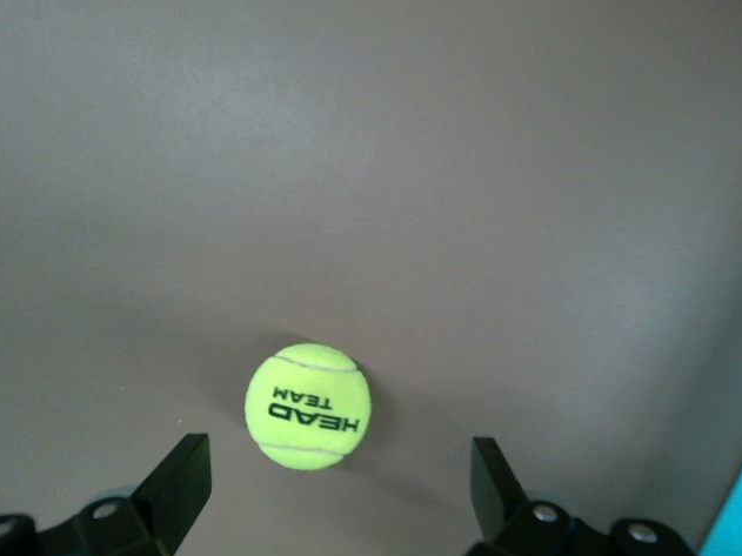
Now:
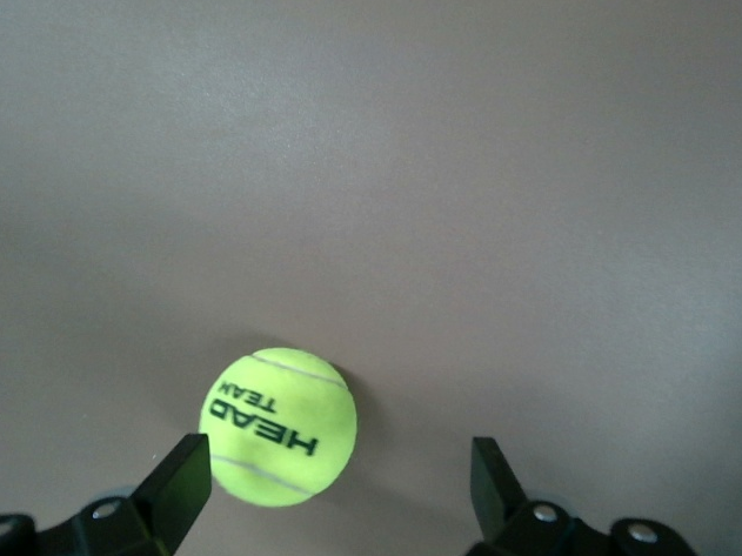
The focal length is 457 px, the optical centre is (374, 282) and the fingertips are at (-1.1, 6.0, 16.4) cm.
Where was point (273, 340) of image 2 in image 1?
[294, 336]
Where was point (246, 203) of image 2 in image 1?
[258, 214]
